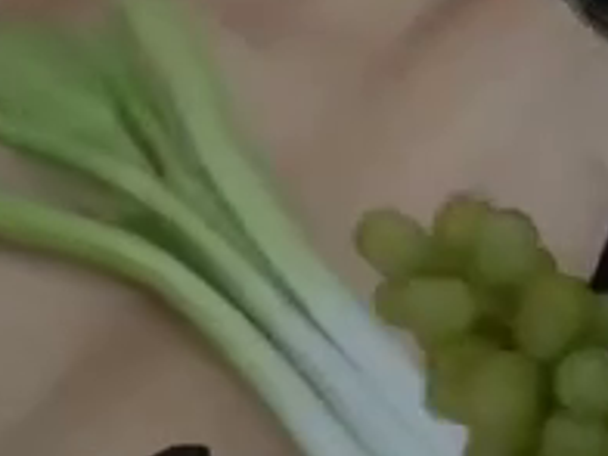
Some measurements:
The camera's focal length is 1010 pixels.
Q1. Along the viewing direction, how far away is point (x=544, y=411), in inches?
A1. Depth: 10.3in.

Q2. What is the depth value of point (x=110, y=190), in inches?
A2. Its depth is about 17.1in.

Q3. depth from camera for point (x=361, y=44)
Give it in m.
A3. 0.518m or so.

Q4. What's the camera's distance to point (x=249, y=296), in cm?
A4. Roughly 42.7cm from the viewpoint.

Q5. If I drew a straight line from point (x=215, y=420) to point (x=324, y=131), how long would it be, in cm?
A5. approx 15.0cm

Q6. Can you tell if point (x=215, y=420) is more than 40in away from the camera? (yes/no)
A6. no

